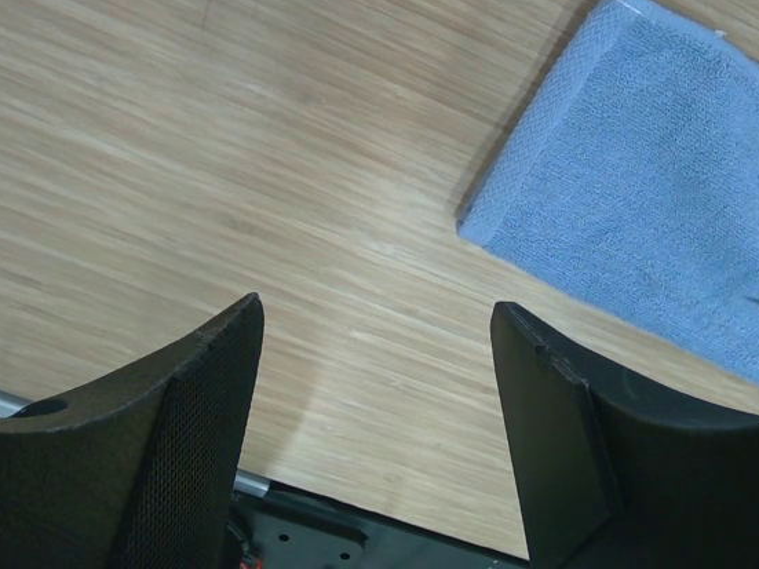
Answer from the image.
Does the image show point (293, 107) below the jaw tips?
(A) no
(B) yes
(A) no
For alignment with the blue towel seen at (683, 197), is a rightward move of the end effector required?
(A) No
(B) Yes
(B) Yes
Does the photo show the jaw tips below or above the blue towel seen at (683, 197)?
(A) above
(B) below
(B) below
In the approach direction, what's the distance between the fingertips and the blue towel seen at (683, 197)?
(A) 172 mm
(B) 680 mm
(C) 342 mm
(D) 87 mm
(D) 87 mm
